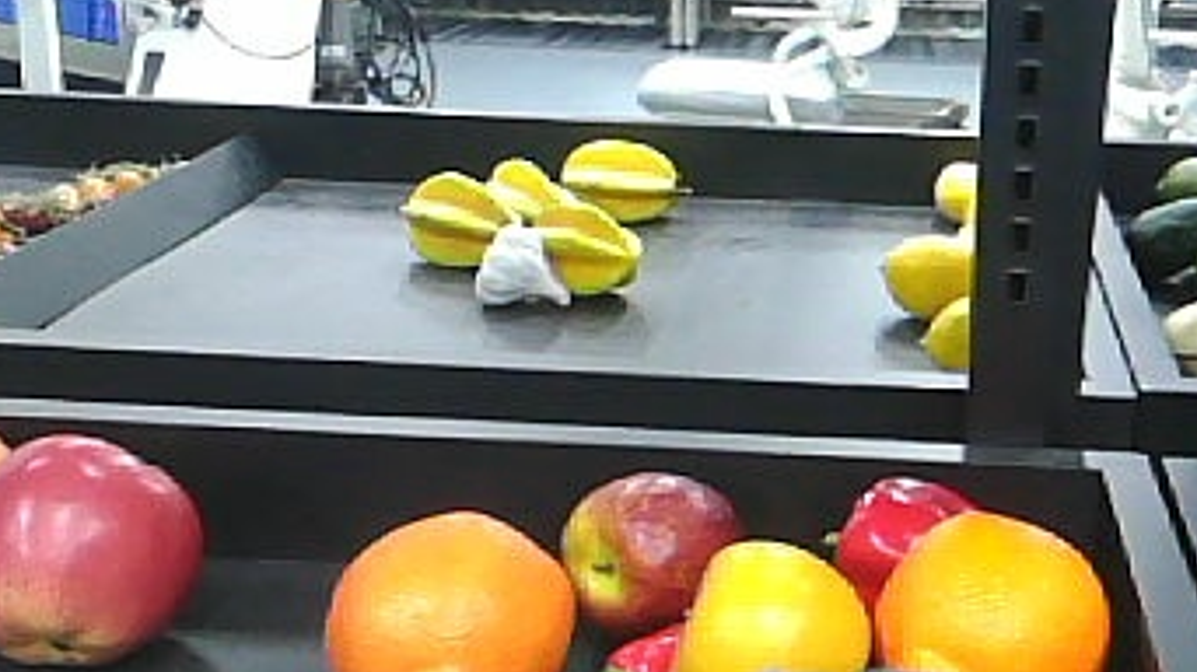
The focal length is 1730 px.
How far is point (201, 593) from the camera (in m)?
0.81
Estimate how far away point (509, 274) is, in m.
1.23
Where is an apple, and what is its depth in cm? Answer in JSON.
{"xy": [82, 537], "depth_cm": 70.2}
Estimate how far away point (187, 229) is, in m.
1.41
